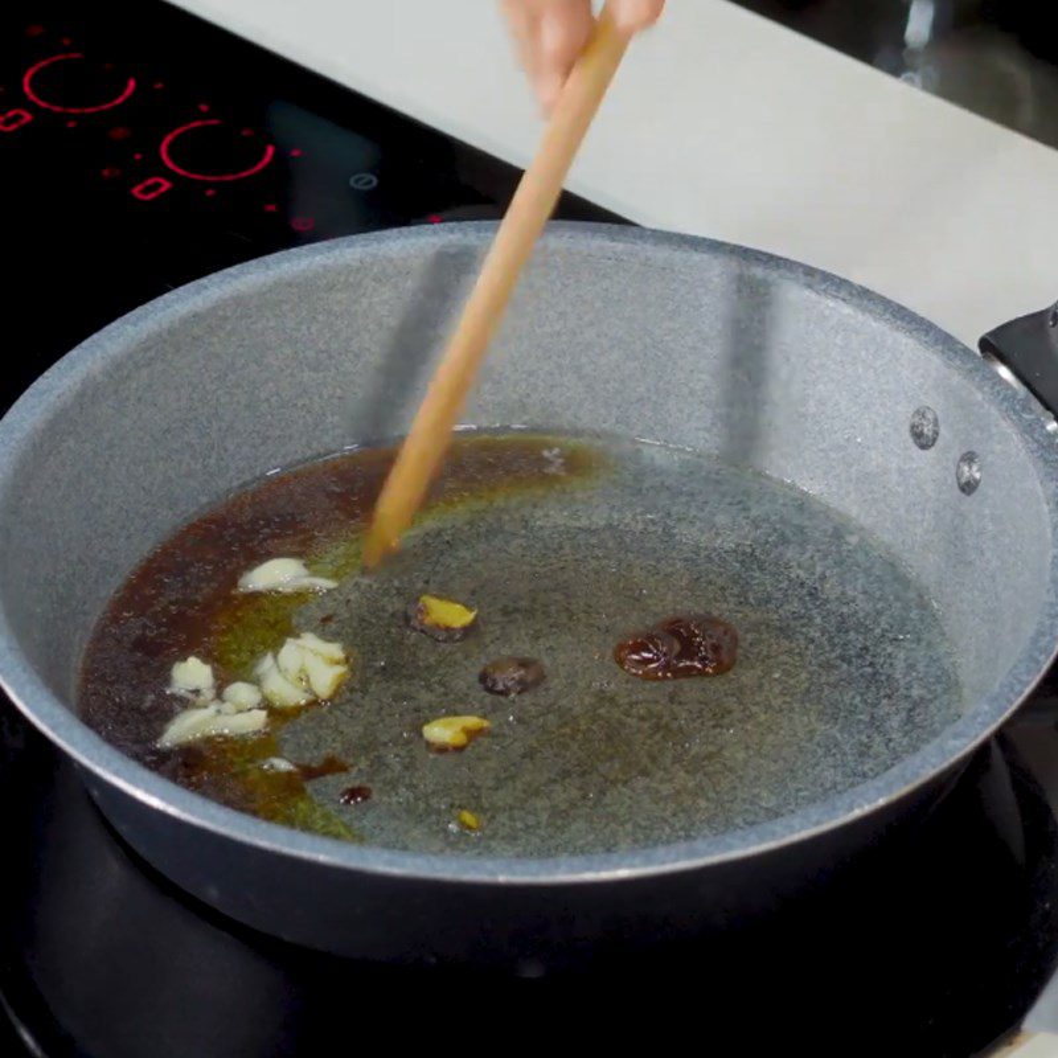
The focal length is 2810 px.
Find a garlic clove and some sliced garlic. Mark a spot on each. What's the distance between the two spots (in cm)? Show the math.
Garlic clove: pixel (283, 577), depth: about 77.0 cm
Sliced garlic: pixel (209, 725), depth: about 71.9 cm
Offset across the image: about 4.0 cm
Depth offset = 77.0 - 71.9 = 5.1 cm
Distance = sqrt(offset across the image^2 + depth offset^2) = sqrt(4.0^2 + 5.1^2) = 6.5 cm
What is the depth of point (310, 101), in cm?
96.3
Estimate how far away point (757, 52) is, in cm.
95.7
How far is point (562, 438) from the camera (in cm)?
82.2
